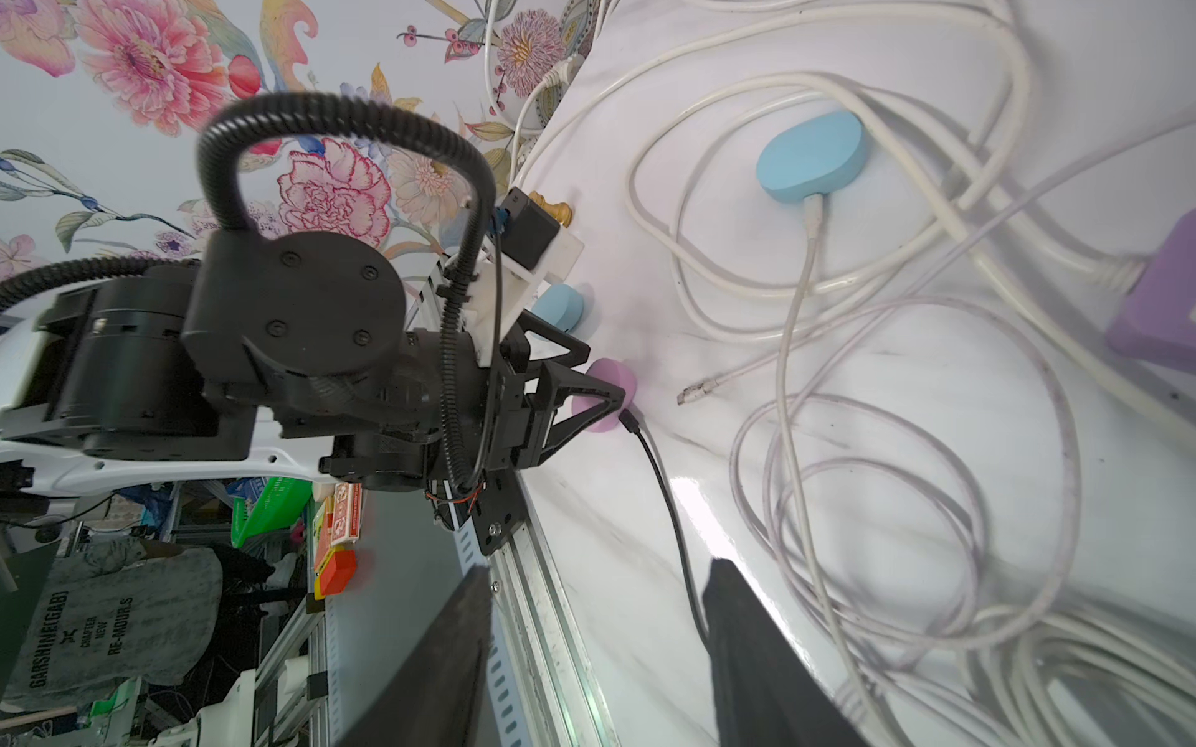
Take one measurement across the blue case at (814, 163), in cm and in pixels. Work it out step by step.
True size ≈ 4.7 cm
Edge pixels: (800, 123), (825, 194)
Apparent size = sqrt((825 - 800)^2 + (194 - 123)^2) = 75 px
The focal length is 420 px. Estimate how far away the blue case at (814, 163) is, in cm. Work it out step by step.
Distance from the camera = focal length * true size / apparent size = 420 * 4.7 / 75 = 26.3 cm
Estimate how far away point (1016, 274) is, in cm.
19.5
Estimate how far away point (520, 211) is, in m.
0.22
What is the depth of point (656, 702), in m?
0.27
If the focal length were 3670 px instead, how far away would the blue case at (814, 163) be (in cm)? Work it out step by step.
Distance from the camera = focal length * true size / apparent size = 3670 * 4.7 / 75 = 230.0 cm
